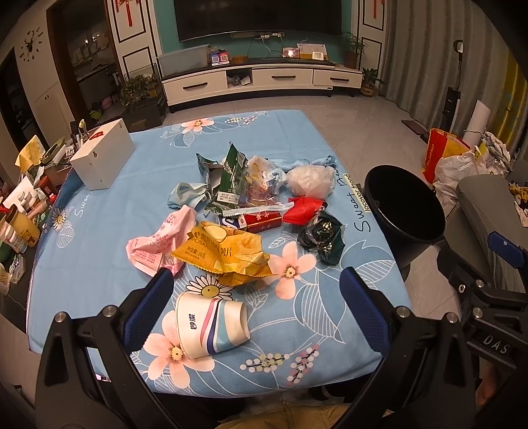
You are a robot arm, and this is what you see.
From end to end, how long is the white plastic bag near (x=310, y=181)? I need it in inches.
Answer: 3.2
In three-dimensional space, how far apart are the white plastic bag near (x=310, y=181) and the white box near (x=98, y=163)? I need it in inches.
Answer: 19.2
Okay, the paper cup near (x=211, y=325) versus the white plastic bag near (x=310, y=181): which one's closer to the camera?
Answer: paper cup
